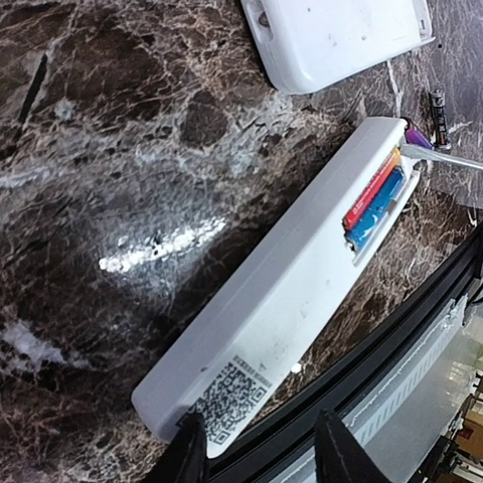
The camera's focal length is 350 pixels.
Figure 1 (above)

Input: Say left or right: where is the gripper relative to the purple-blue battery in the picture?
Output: left
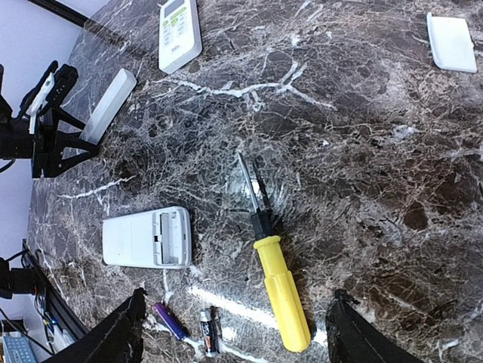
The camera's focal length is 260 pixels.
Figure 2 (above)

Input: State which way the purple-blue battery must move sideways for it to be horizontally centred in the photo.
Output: right
